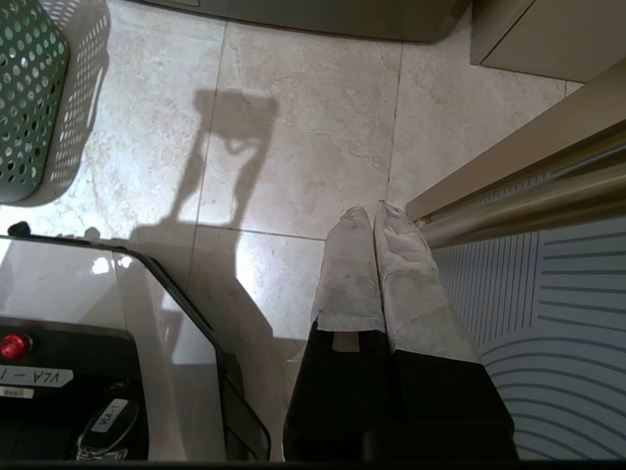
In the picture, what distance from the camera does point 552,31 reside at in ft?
2.121

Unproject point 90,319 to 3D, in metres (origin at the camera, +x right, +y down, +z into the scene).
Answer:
(-0.257, 0.098, 0.498)

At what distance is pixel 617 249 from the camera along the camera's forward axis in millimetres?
243

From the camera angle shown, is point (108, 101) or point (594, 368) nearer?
point (594, 368)

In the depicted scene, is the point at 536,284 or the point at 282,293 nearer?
the point at 536,284

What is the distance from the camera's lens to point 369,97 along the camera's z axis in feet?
2.562

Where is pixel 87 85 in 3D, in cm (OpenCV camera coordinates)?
(-40.3, -26.6, 76.9)

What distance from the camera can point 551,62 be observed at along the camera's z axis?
28.78 inches

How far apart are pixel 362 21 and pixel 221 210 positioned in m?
0.411

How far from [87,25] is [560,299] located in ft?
2.854

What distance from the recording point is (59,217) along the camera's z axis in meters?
0.751

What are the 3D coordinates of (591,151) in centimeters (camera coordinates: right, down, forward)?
(19.3, -5.8, 27.9)

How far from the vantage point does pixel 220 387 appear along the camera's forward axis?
1.674 feet

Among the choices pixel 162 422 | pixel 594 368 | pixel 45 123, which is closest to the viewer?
pixel 594 368

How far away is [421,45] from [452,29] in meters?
0.062

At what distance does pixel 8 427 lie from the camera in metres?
0.525

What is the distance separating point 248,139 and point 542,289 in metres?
0.583

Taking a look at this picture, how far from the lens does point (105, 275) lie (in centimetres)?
50.0

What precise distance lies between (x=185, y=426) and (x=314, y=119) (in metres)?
0.539

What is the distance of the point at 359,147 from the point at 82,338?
529mm

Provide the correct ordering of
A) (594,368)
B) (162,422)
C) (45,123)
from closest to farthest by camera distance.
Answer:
(594,368) → (162,422) → (45,123)

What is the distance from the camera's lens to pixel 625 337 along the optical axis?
0.228 meters

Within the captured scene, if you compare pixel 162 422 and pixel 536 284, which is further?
pixel 162 422
